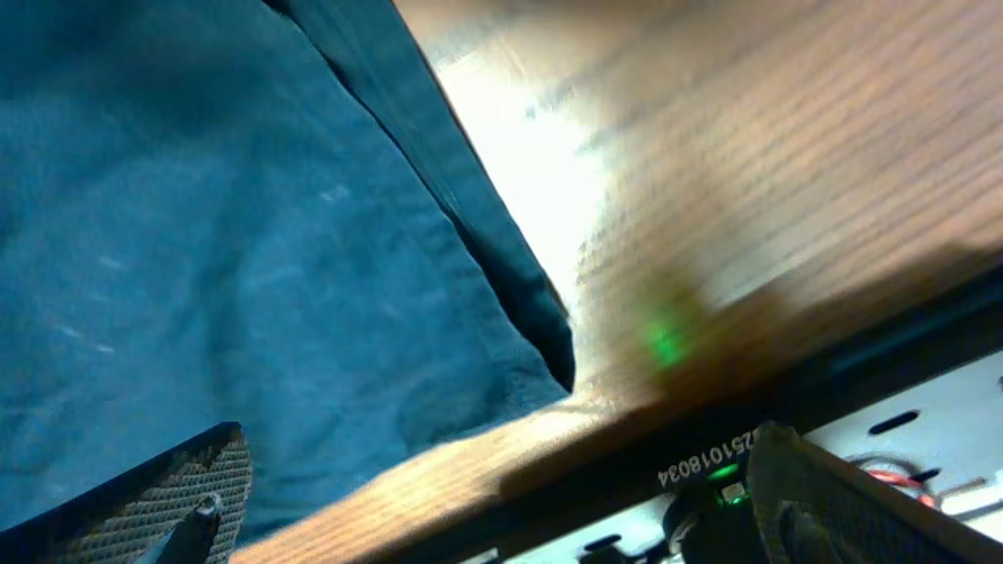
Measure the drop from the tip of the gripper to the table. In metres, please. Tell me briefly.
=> The tips are 0.073 m up.
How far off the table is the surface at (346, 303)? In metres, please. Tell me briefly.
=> It's 0.000 m up.
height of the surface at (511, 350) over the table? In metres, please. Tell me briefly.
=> It's 0.019 m up.
